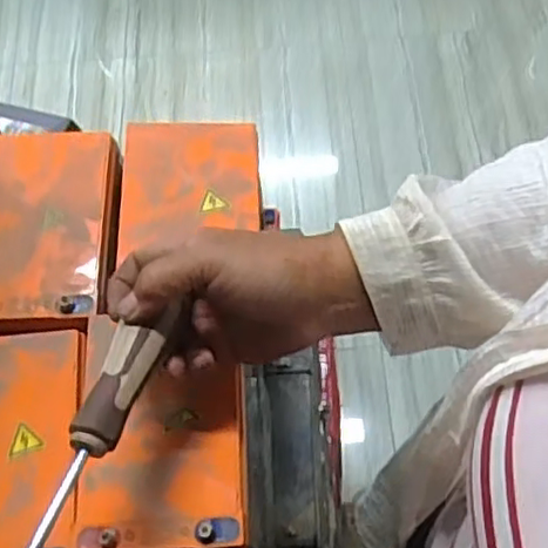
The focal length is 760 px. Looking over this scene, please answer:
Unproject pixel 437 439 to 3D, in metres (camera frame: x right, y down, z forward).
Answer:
(0.084, 0.085, 0.387)

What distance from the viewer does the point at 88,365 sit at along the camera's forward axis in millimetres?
487

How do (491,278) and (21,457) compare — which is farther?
(21,457)

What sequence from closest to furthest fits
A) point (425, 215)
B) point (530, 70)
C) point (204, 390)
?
point (425, 215), point (204, 390), point (530, 70)

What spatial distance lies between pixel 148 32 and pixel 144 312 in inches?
66.08

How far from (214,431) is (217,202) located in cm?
16.6

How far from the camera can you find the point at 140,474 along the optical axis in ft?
1.457

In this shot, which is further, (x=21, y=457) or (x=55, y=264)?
(x=55, y=264)

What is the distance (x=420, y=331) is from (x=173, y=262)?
0.472ft

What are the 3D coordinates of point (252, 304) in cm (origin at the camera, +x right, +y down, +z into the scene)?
(-1.1, 1.6, 40.1)

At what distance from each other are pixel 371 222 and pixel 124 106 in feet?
4.835

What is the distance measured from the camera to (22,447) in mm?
467

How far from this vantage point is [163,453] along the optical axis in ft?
1.467

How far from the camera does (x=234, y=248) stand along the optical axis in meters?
0.397

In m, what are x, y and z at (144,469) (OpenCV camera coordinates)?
(-0.076, 0.115, 0.444)

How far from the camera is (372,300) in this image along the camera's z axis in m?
0.406

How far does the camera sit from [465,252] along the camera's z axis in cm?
39.1

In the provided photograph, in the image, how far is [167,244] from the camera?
54.7cm

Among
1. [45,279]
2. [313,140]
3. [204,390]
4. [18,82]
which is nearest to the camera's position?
[204,390]

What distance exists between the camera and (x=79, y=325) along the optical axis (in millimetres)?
504

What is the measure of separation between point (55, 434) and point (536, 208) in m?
0.311

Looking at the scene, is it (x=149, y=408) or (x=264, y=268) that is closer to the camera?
(x=264, y=268)

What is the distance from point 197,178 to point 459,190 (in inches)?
8.32
